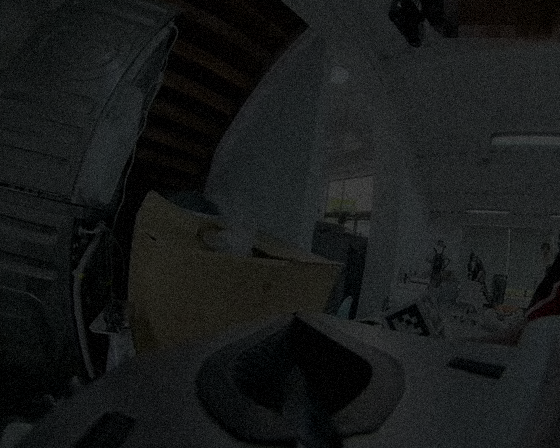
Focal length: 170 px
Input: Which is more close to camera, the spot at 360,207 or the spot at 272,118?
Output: spot at 272,118
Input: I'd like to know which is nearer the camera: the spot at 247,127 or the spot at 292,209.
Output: spot at 292,209
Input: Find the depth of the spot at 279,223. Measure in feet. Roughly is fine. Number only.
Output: 3
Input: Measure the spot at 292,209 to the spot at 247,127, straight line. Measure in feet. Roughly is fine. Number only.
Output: 4
